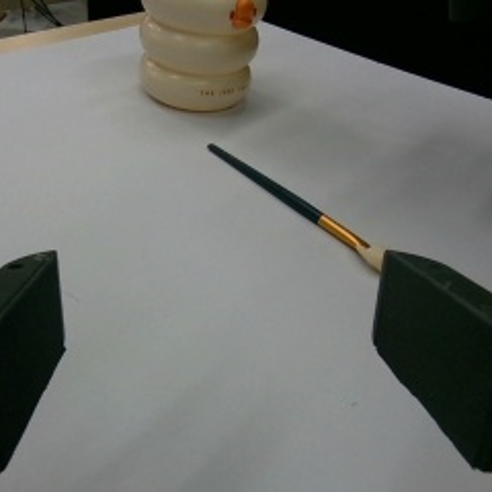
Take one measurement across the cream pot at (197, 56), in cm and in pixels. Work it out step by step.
Real span ≈ 9.1 cm
Edge pixels: (142, 56), (253, 56)
Span in the image = 253 - 142 = 111 px
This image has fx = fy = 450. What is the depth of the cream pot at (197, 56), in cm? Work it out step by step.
Depth = focal length * real span / span in the image = 450 * 9.1 / 111 = 36.9 cm
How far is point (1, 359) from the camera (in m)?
0.07
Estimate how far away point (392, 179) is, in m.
0.34
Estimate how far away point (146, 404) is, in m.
0.18
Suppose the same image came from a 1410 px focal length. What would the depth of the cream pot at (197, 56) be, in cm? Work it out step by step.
Depth = focal length * real span / span in the image = 1410 * 9.1 / 111 = 115.6 cm
